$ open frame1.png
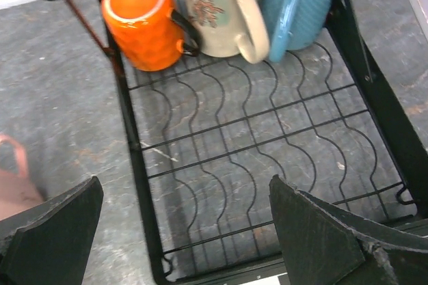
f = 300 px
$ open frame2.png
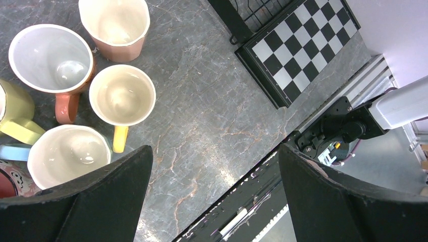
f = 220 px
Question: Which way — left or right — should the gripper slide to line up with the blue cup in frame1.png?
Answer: right

